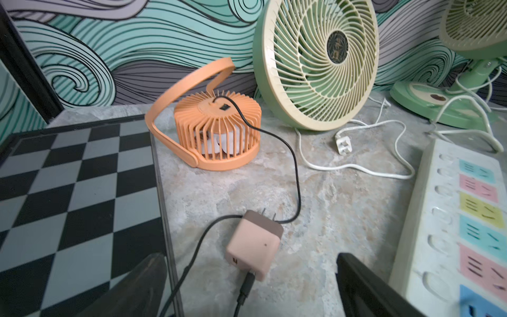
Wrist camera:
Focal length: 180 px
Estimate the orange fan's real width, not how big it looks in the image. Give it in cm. About 13.8 cm.
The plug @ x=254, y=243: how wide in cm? About 3.9 cm.
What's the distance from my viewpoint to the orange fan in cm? About 22.3 cm.
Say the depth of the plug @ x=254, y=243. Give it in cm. About 15.4 cm.
